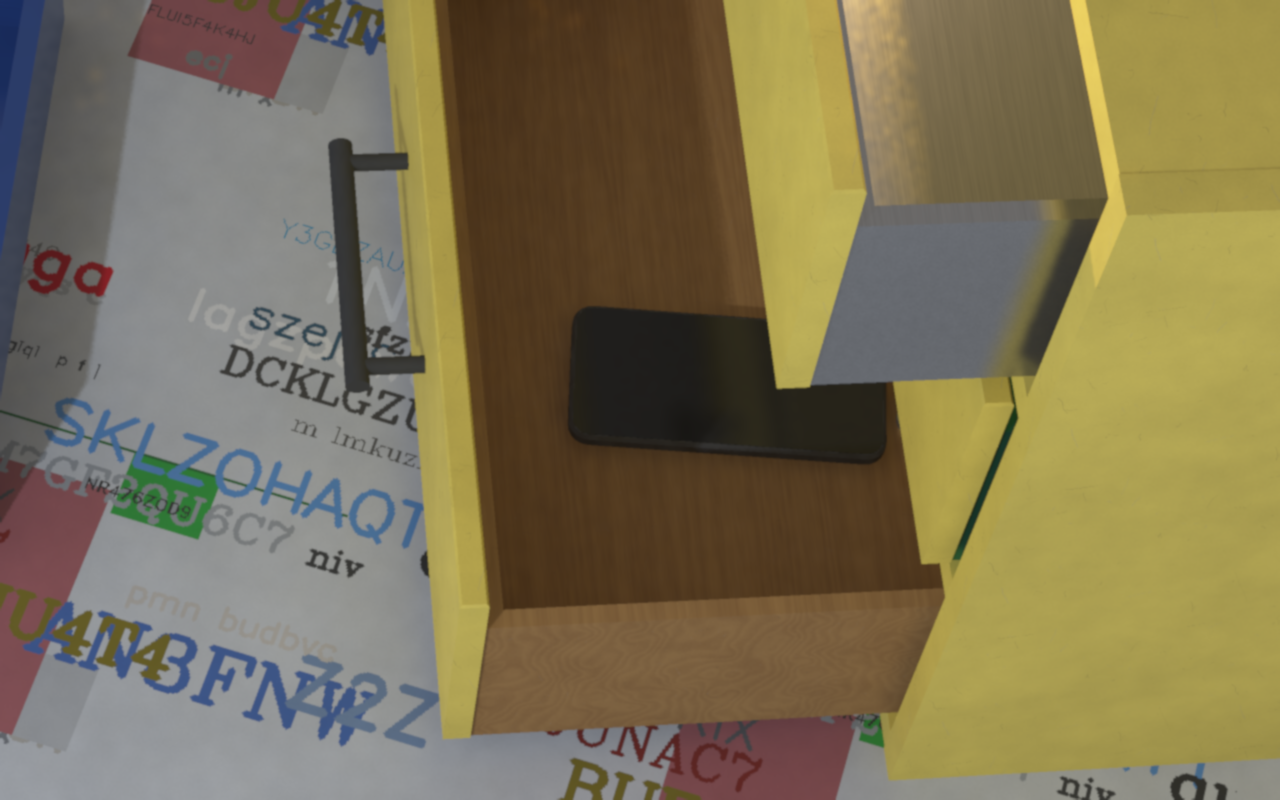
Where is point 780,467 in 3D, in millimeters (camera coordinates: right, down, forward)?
(64, 31, 1595)

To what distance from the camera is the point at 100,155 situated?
1.661 meters

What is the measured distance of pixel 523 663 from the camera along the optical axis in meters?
1.458

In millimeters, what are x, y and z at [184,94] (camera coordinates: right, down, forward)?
(-219, -147, 1683)

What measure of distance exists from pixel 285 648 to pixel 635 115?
320 millimetres

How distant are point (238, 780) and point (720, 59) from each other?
0.436 m

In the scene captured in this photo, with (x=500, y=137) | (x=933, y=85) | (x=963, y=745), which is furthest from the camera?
(x=500, y=137)

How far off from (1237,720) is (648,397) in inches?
11.88

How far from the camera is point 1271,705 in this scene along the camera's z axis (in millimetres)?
1515

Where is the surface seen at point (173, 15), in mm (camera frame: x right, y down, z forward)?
(-228, -188, 1704)

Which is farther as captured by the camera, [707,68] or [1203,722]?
[707,68]

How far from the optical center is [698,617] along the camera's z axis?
1.436 m

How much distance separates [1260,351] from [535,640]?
0.356 meters

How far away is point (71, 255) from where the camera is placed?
1.633 metres

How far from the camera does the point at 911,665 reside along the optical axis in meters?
1.501

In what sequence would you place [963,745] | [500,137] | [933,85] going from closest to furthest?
[933,85] → [963,745] → [500,137]

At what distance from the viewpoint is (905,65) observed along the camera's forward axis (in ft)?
4.388

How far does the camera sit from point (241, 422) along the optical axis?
62.98 inches

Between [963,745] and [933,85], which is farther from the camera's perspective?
[963,745]

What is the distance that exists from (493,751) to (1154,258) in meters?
0.485

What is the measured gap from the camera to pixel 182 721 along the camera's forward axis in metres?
1.526

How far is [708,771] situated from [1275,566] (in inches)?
11.28
